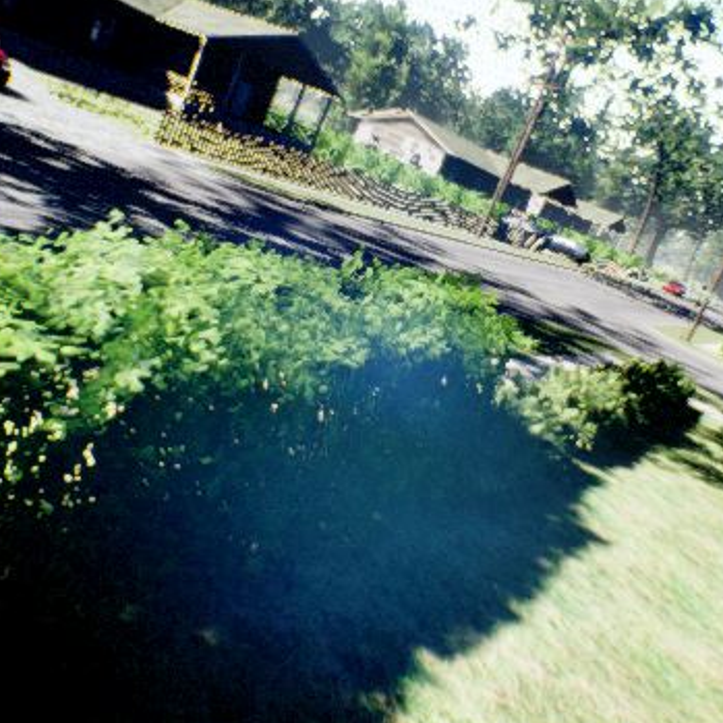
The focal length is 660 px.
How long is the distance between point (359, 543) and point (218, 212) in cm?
1105

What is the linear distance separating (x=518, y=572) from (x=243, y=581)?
8.42ft

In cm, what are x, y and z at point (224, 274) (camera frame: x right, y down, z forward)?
(-78, -53, 386)

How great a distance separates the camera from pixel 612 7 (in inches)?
1489

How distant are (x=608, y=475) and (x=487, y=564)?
375cm

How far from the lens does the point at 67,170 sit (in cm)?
1265

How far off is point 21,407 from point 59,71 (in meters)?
36.1

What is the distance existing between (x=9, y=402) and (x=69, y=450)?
0.96ft

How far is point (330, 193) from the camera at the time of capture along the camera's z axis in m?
27.5

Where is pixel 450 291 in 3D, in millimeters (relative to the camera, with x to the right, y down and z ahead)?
(829, -676, 6043)

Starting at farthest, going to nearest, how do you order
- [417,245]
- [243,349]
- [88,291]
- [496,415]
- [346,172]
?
1. [346,172]
2. [417,245]
3. [496,415]
4. [243,349]
5. [88,291]

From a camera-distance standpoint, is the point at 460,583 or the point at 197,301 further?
the point at 460,583

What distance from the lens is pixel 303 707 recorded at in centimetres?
373

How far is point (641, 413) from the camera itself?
11049mm

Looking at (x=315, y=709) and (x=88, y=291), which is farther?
(x=315, y=709)

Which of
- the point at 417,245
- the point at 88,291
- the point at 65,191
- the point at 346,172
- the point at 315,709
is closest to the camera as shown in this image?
the point at 88,291

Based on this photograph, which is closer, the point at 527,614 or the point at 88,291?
the point at 88,291

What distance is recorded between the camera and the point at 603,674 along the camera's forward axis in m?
4.94

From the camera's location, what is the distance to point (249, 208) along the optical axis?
54.9 feet

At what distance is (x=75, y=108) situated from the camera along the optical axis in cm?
2169

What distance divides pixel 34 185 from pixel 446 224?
2797cm

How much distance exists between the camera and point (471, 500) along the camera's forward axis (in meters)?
6.58

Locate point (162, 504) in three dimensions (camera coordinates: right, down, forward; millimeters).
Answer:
(-902, 621, 3257)
